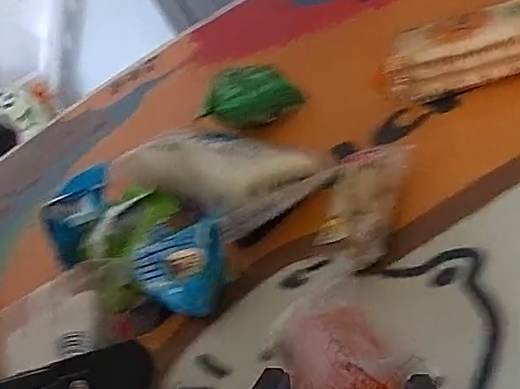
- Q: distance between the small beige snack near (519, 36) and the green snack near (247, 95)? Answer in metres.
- About 0.144 metres, straight-line.
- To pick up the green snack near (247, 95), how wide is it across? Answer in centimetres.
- Just about 3.3 centimetres.
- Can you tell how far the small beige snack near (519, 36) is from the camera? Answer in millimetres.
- 265 millimetres from the camera.
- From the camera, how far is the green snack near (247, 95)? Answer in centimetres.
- It's roughly 33.5 centimetres from the lens.
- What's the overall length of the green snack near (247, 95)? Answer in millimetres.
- I'd put the green snack near (247, 95) at 52 millimetres.
